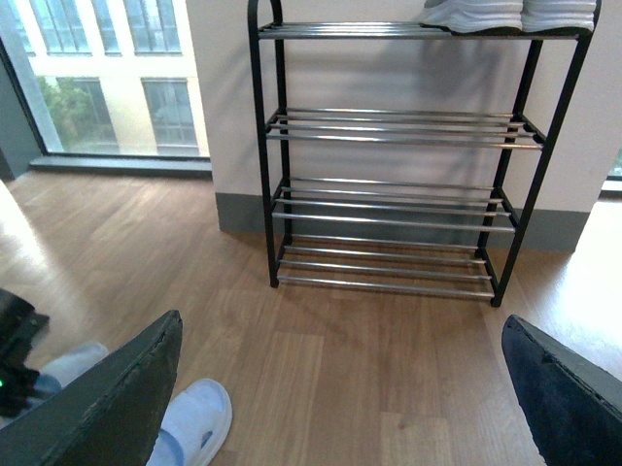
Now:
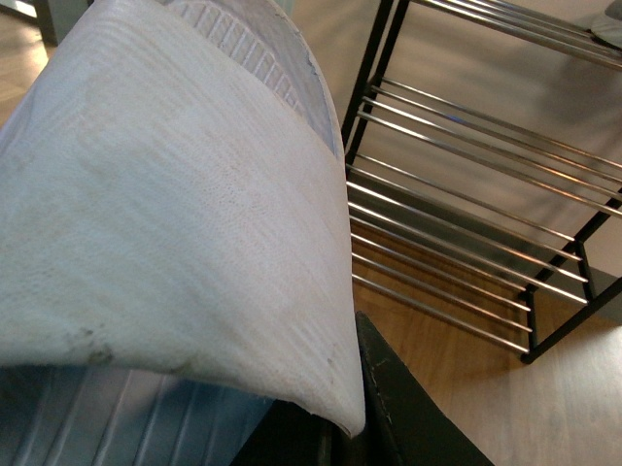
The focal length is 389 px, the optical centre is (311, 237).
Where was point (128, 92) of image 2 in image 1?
out of view
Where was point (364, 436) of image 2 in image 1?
on the gripper
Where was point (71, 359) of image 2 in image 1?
out of view
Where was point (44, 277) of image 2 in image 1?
out of view
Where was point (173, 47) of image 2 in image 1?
out of view
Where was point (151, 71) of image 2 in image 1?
out of view
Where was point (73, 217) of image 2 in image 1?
out of view
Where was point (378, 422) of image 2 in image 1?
on the gripper
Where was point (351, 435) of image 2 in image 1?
on the gripper
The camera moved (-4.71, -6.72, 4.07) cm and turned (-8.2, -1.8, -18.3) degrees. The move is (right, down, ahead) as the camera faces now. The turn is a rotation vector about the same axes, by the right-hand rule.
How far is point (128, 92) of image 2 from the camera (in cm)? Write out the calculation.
Match in image 1: out of view, so can't triangulate
Estimated depth ~ 6.5 cm
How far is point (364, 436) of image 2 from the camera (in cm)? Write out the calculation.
Match in image 1: it moves with the camera, so can't triangulate
Estimated depth ~ 6.9 cm
